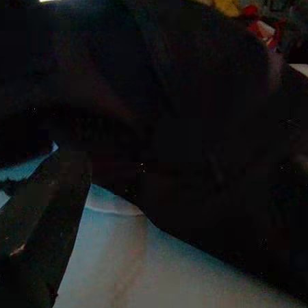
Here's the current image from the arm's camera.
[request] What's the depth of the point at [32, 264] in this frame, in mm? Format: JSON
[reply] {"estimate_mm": 59}
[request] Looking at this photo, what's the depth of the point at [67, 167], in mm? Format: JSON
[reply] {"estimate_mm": 82}
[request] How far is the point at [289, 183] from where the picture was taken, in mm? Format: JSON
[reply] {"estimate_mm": 88}
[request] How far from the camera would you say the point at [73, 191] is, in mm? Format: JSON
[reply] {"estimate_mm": 78}
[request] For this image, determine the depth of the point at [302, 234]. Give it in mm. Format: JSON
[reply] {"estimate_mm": 80}
